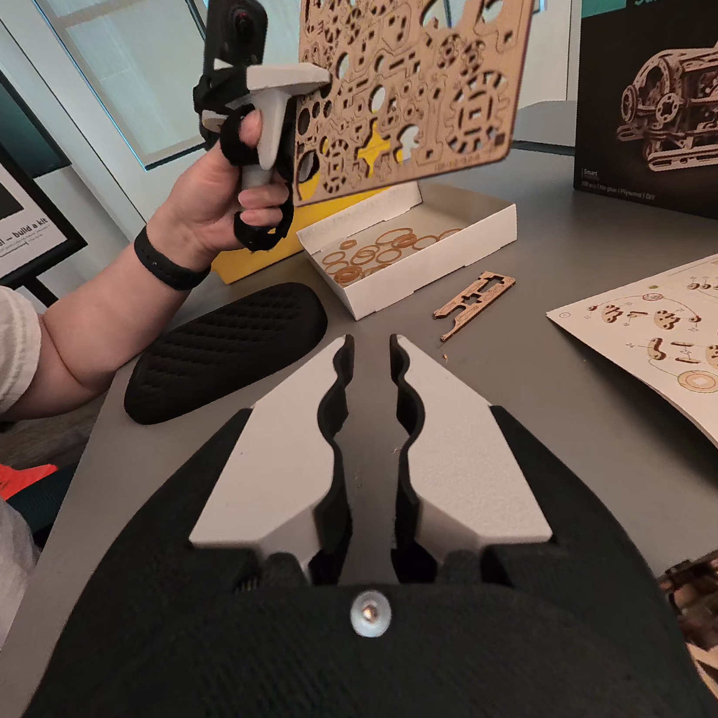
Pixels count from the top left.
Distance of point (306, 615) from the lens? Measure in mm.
About 49 millimeters.

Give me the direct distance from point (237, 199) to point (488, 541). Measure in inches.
About 13.4 inches.

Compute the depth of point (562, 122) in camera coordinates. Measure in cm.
About 52.6 centimeters.

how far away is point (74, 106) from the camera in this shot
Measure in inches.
About 83.3 inches.

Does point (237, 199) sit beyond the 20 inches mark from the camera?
No.

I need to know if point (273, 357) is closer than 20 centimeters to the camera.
No.

